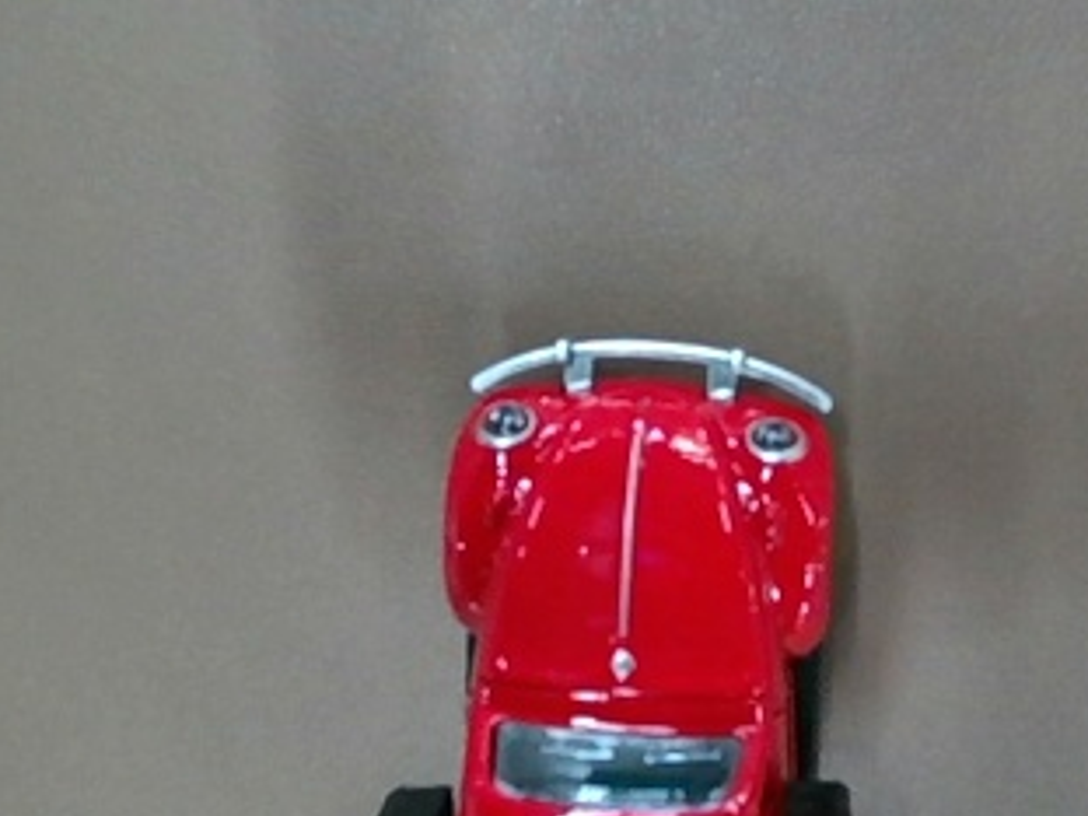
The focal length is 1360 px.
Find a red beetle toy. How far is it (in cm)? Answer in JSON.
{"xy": [641, 509], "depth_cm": 14.8}
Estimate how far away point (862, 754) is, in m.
0.17
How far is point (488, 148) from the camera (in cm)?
16.5
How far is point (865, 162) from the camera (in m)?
0.16
